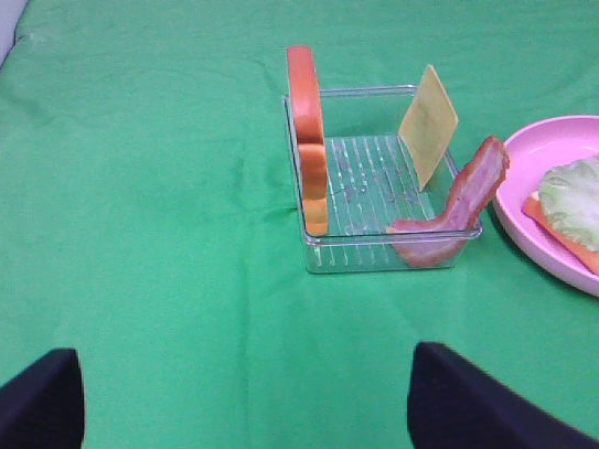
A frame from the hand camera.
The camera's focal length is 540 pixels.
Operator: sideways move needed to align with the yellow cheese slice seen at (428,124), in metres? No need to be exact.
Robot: right by 0.17 metres
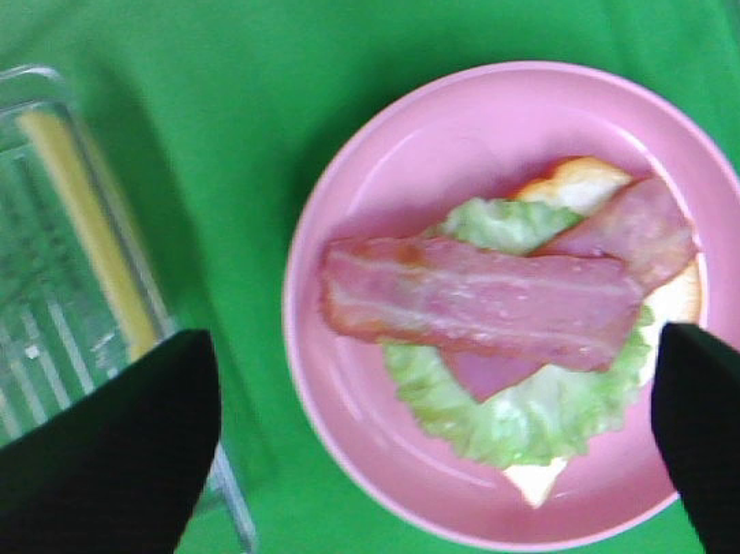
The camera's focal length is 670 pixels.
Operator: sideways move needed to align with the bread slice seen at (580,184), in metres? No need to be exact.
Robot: right by 0.07 metres
